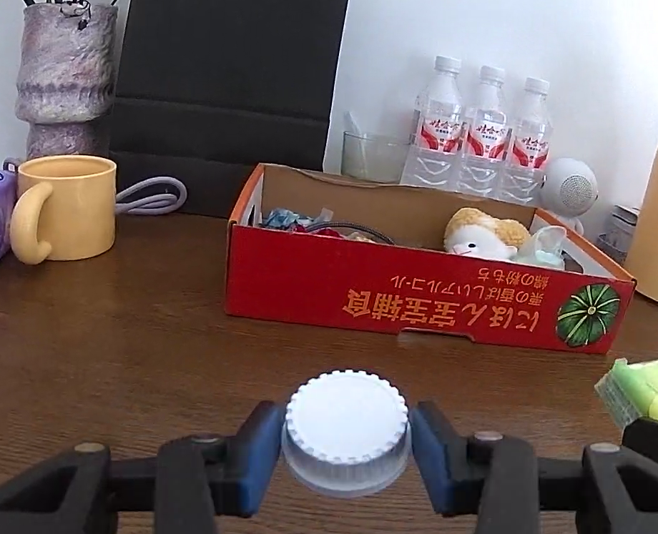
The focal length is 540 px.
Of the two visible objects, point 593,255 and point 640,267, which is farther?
point 640,267

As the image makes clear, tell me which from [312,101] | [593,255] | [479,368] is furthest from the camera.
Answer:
[312,101]

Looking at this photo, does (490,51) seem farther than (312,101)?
Yes

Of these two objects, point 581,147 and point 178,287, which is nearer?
point 178,287

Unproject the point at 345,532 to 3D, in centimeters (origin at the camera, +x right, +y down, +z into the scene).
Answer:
(0.7, 11.7, 21.6)

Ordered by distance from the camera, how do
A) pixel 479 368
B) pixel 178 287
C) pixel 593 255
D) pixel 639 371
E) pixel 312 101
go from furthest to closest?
pixel 312 101, pixel 593 255, pixel 178 287, pixel 479 368, pixel 639 371

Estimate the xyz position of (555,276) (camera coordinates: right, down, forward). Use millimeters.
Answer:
(172, 6, 383)

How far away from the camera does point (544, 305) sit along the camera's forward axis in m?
0.393

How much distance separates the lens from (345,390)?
6.02 inches

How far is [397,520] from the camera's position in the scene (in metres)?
0.227

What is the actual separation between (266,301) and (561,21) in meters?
0.583

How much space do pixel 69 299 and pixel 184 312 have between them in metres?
0.092

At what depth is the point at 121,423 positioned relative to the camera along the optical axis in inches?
10.26

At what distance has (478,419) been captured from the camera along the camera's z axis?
310 millimetres

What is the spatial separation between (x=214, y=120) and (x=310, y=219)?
0.167m

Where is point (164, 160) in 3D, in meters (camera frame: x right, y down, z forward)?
(-0.192, -0.124, 0.594)

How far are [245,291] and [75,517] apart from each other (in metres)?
0.316

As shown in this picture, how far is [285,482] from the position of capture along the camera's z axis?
242 mm

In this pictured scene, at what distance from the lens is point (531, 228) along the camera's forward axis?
1.979 feet

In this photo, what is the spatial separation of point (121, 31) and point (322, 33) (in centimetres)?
26.9

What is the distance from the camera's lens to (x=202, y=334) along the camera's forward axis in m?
0.362

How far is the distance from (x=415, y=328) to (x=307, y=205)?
0.773ft

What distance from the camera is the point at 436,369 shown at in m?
0.360
